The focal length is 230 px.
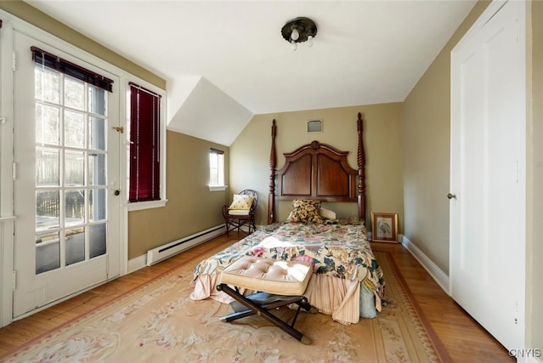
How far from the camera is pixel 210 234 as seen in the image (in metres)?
4.30

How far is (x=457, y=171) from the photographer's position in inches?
79.9

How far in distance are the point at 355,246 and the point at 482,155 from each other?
1222 mm

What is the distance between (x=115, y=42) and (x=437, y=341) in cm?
384

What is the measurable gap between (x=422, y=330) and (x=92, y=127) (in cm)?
350

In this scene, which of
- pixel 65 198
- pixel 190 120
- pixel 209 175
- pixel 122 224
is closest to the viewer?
pixel 65 198

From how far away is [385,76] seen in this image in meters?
3.16

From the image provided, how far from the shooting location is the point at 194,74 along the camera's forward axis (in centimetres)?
312

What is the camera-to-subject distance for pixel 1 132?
171 cm

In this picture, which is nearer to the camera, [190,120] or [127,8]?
[127,8]

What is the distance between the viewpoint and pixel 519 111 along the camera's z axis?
1.37 metres

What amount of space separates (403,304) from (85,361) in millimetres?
2396

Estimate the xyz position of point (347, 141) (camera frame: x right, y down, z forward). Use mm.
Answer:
(1432, -759, 4371)

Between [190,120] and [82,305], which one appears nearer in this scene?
[82,305]

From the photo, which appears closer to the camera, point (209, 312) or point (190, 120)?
point (209, 312)

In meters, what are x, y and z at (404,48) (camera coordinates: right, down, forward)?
(1.43, -1.43, 2.48)

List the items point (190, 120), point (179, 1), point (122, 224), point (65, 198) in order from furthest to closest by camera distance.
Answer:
point (190, 120) > point (122, 224) > point (65, 198) > point (179, 1)

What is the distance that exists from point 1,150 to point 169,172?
1778mm

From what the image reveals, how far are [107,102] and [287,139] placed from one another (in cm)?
305

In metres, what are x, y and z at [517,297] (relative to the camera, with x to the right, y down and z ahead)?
(1.47, 0.70, 1.38)

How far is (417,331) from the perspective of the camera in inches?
66.3

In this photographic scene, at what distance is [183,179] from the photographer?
3.72 metres

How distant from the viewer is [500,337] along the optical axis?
151 cm
